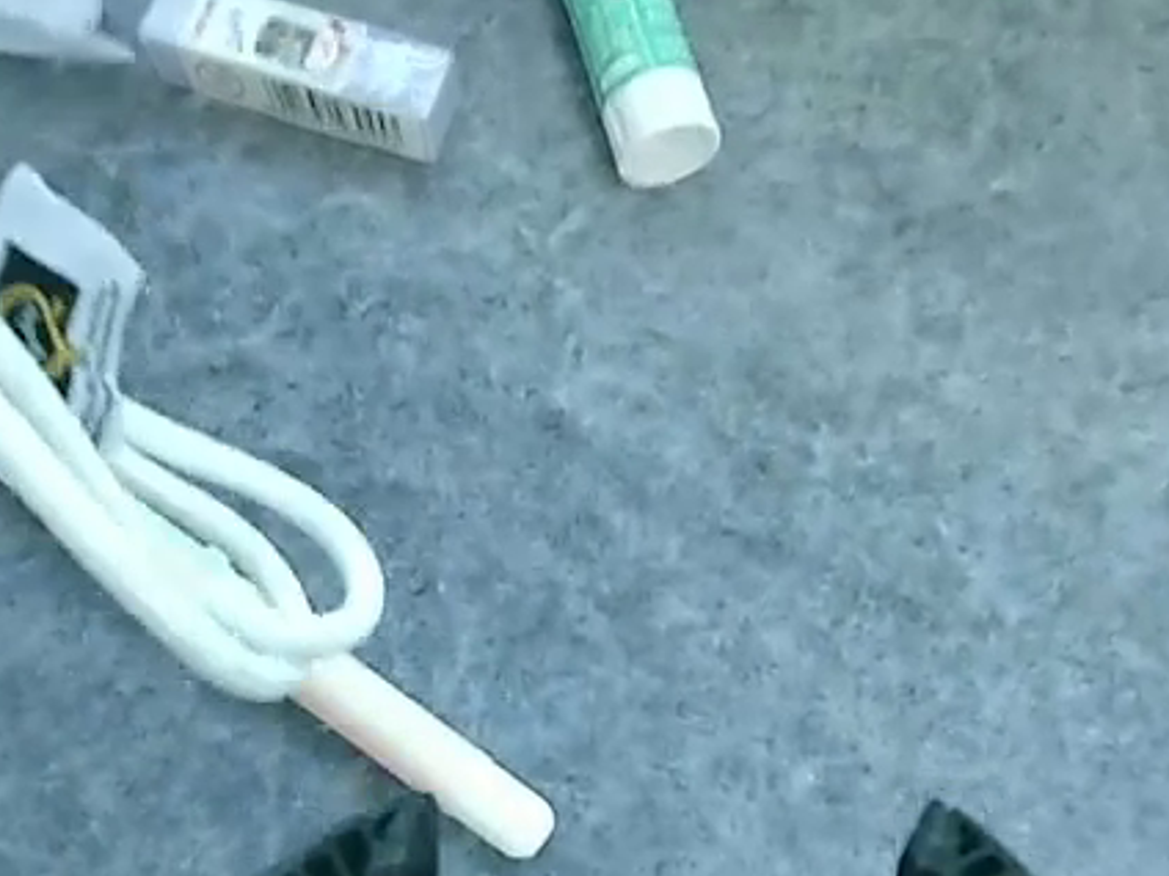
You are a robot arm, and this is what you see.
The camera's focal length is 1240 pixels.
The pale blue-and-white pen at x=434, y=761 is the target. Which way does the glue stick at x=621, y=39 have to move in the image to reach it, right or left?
left
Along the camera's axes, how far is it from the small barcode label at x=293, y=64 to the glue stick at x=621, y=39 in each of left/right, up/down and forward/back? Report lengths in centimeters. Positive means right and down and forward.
+6.1, -0.3, -0.4
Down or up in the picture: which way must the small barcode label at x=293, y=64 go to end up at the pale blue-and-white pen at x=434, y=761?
down
